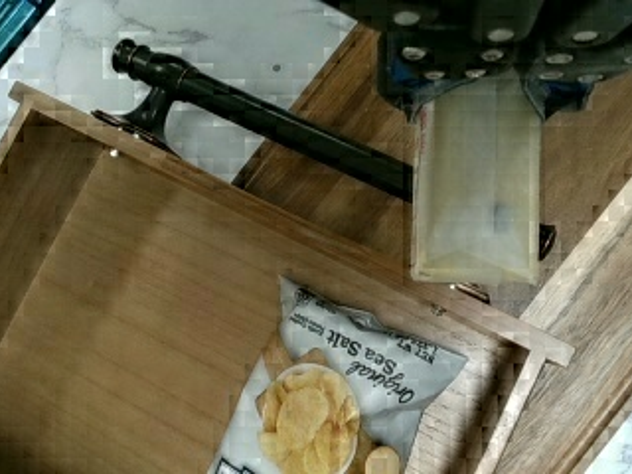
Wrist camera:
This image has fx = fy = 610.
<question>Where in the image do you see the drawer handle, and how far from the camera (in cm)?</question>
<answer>(265, 119), 39.7cm</answer>
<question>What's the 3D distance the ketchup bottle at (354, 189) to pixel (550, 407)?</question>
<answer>I don't see the ketchup bottle anywhere in the frame.</answer>
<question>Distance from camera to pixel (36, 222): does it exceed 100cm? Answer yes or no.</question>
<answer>no</answer>
